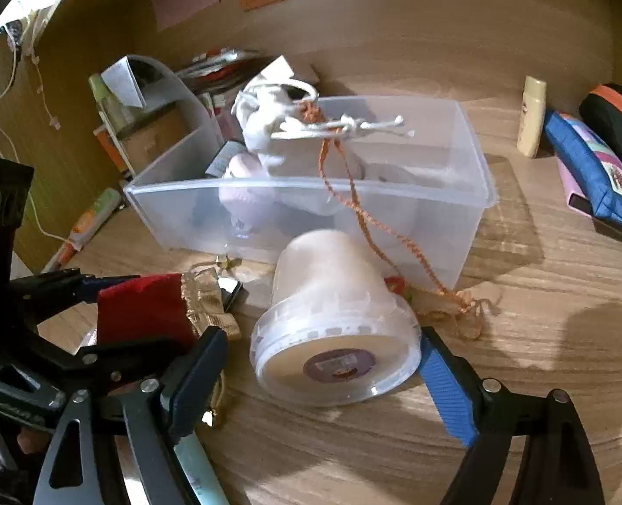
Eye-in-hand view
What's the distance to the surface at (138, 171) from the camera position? about 28.7 cm
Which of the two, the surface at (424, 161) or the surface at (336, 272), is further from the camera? the surface at (424, 161)
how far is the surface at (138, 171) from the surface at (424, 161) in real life about 34.2 cm
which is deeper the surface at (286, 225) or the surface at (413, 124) the surface at (413, 124)
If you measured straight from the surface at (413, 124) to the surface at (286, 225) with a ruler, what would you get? about 16.4 cm
